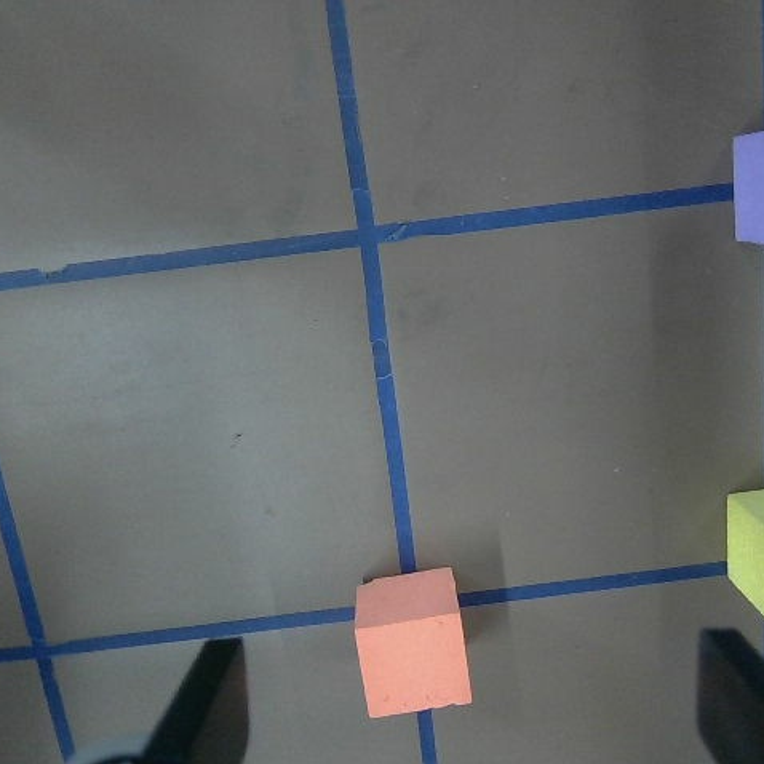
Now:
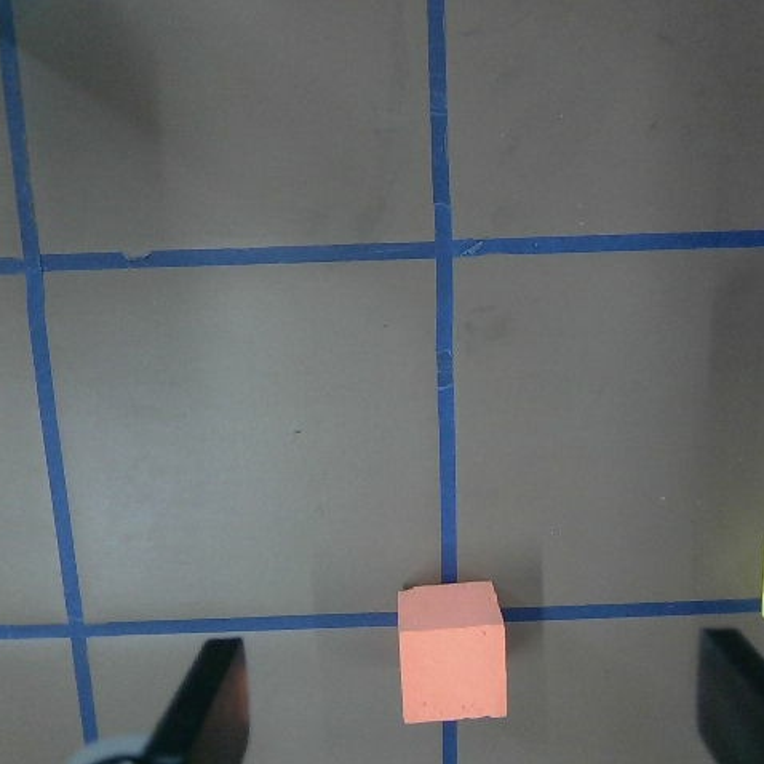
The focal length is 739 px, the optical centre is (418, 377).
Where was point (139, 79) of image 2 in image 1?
[33, 88]
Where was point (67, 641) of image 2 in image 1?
[33, 662]
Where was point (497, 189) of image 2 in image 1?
[416, 169]
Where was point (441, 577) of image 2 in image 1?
[401, 568]
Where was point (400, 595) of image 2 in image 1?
[358, 589]
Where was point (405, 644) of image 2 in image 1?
[362, 640]
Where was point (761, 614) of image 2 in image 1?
[728, 577]
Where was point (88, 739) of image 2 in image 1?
[66, 753]
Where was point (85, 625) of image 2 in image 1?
[48, 645]
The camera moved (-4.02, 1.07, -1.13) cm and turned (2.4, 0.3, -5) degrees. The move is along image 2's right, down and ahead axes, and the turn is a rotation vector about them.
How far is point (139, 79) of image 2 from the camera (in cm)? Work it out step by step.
Same point in image 1: (33, 88)
Lens distortion: small
With the camera's turn undone = (33, 88) rotated by (-2.4, -0.3, 5) degrees = (59, 90)
Parallax in x = 59 - 139 = -80 px
Pixels from centre = 59 - 418 = -359 px
Depth = (focal length · move right - pixels from centre · move ahead) / parallax = (739 · (-4.02) - (-359) · (-1.13)) / (-80) = (-2970.78 - 405.67) / (-80) = -3376.45 / (-80) = 42.2 cm
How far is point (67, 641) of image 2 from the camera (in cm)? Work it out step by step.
Same point in image 1: (33, 662)
Lens distortion: small
With the camera's turn undone = (33, 662) rotated by (-2.4, -0.3, 5) degrees = (-4, 663)
Parallax in x = -4 - 67 = -71 px
Pixels from centre = -4 - 418 = -422 px
Depth = (focal length · move right - pixels from centre · move ahead) / parallax = (739 · (-4.02) - (-422) · (-1.13)) / (-71) = (-2970.78 - 476.86) / (-71) = -3447.64 / (-71) = 48.6 cm
